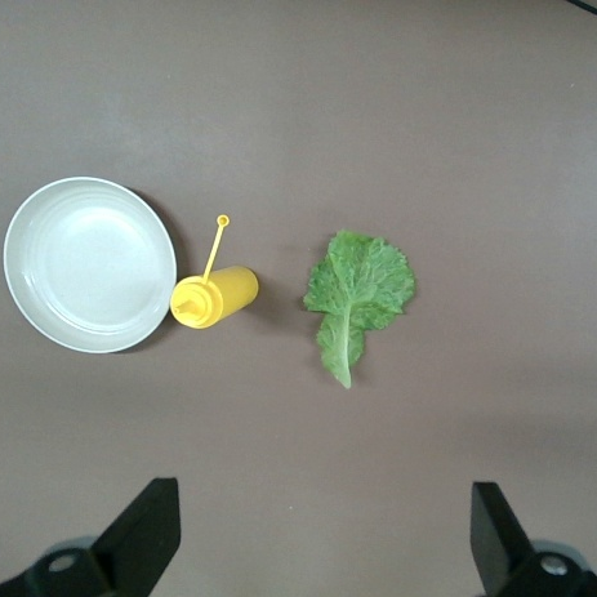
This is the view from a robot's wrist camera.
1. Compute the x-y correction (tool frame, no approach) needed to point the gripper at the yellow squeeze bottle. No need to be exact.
0.12 metres to the left / 0.04 metres up
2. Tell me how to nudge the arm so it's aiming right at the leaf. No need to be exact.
0.01 metres to the right / 0.04 metres up
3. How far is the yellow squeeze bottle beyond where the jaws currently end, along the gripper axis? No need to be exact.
0.28 metres
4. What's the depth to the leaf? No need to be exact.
0.56 metres
